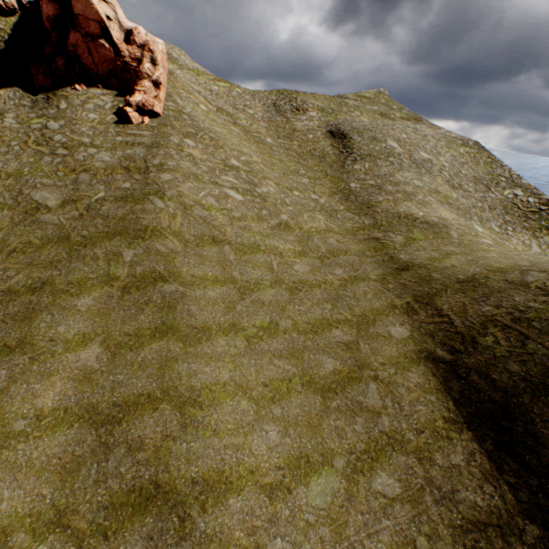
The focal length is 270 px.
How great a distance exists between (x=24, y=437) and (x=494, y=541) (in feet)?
54.5

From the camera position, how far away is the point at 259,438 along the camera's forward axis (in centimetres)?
1080

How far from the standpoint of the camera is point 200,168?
21562mm

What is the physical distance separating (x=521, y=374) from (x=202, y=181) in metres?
21.4

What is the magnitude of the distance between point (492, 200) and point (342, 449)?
122 ft

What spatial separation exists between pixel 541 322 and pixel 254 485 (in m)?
14.3

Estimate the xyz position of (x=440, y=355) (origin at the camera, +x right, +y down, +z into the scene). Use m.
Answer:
(8.10, 3.95, 13.39)

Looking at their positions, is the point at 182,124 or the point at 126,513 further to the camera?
the point at 182,124

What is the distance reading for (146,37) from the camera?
25469 millimetres

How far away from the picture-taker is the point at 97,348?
12148 millimetres

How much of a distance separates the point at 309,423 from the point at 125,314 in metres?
9.88

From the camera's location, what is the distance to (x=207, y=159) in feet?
74.4

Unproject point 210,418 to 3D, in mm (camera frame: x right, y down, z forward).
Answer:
(-2523, 5672, 10836)

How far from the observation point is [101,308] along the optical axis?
13336 millimetres

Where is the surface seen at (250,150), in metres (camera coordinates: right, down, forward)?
(-2.48, -12.59, 27.88)

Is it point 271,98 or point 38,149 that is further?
point 271,98

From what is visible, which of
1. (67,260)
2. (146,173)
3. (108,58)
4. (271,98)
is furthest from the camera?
(271,98)

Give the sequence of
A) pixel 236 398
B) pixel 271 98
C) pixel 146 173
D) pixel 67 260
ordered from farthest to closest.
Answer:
pixel 271 98
pixel 146 173
pixel 67 260
pixel 236 398

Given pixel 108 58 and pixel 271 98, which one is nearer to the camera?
pixel 108 58

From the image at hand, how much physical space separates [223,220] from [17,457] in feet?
48.7

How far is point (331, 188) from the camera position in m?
27.8

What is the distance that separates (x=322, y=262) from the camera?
19312 millimetres

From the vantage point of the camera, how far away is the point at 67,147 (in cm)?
2002
